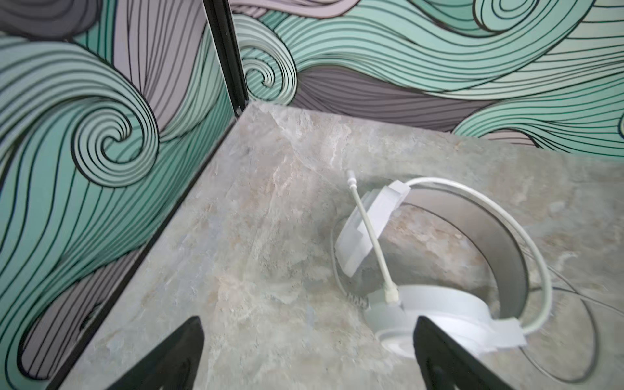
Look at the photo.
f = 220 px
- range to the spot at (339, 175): 0.356 m
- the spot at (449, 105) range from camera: 0.406 m
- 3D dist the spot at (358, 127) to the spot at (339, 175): 0.123 m
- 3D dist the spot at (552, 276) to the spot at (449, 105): 0.289 m
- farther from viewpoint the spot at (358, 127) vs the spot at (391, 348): the spot at (358, 127)
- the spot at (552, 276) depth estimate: 0.269 m
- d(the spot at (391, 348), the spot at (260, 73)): 0.493 m
